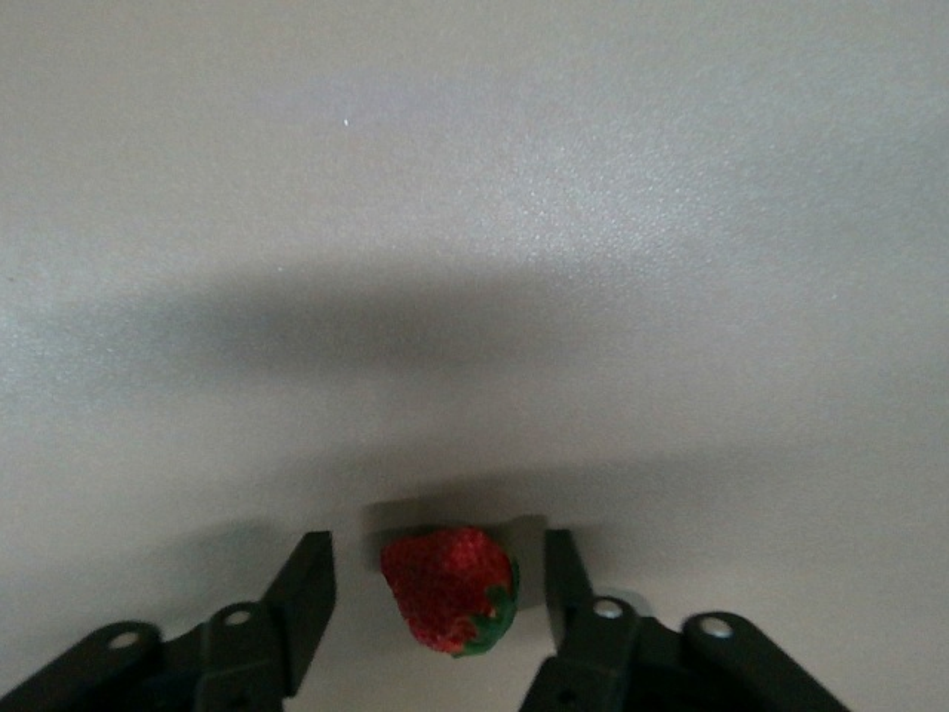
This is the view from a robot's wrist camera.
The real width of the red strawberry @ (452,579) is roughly 0.032 m.
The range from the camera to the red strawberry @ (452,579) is 0.146 m.
